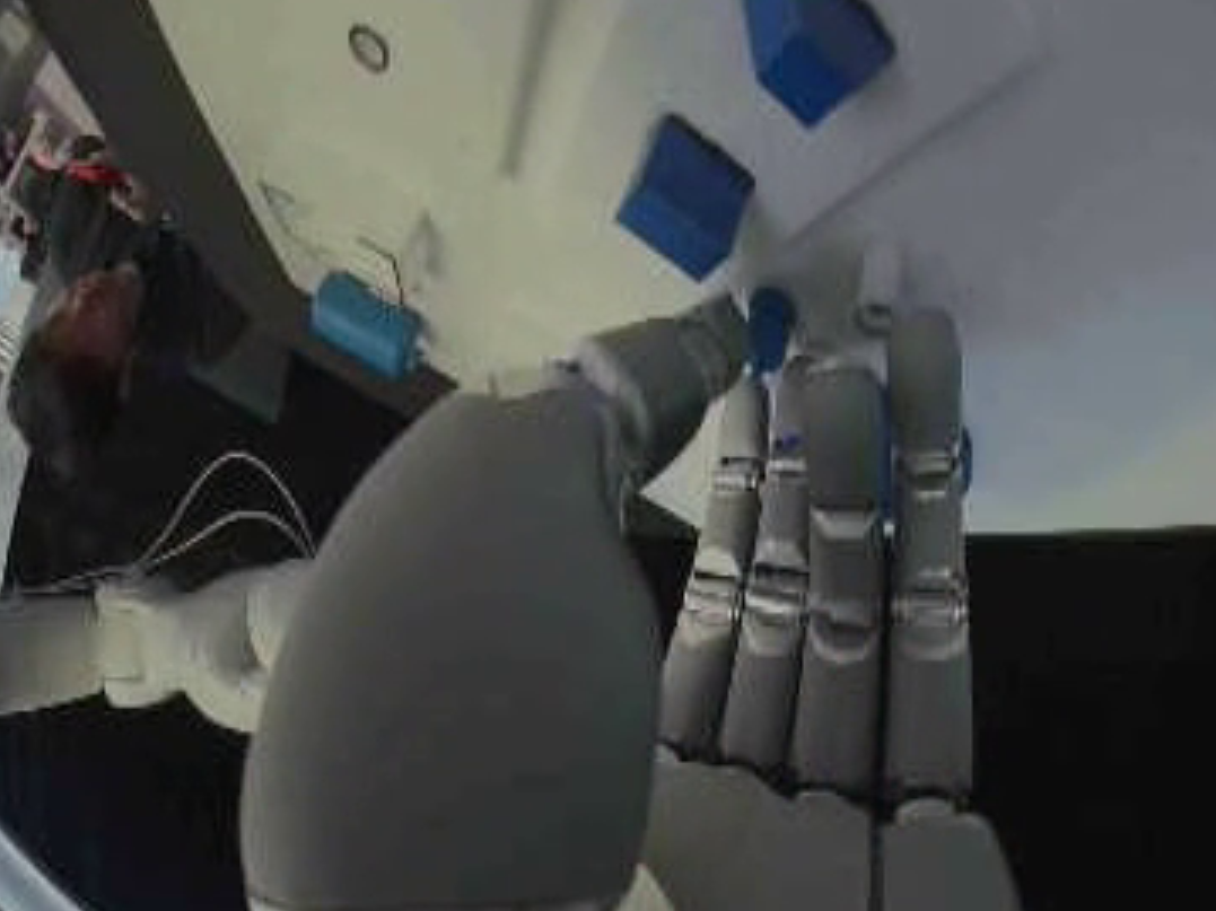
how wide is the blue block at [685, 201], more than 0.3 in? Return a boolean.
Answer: True
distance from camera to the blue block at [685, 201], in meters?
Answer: 0.077
